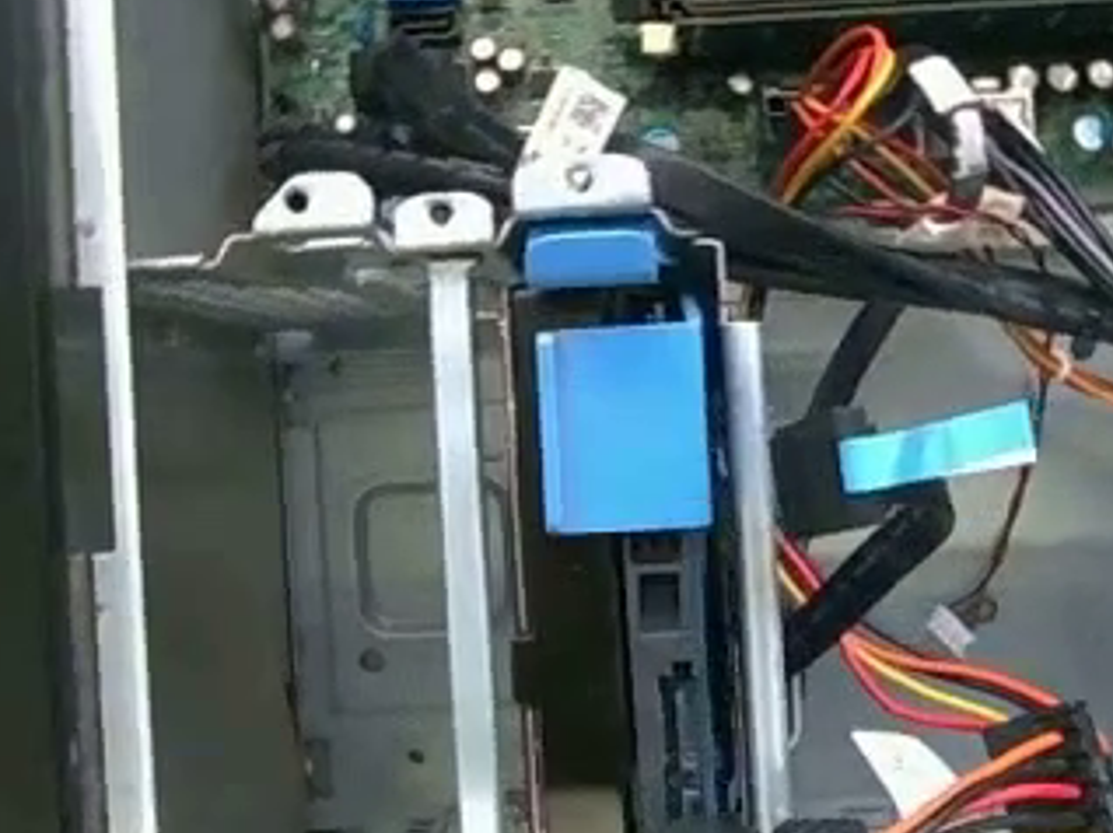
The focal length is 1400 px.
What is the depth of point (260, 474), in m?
0.31
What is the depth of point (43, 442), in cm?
16.1
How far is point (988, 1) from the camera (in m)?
0.31
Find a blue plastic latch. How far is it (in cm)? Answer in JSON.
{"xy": [621, 386], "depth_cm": 17.7}
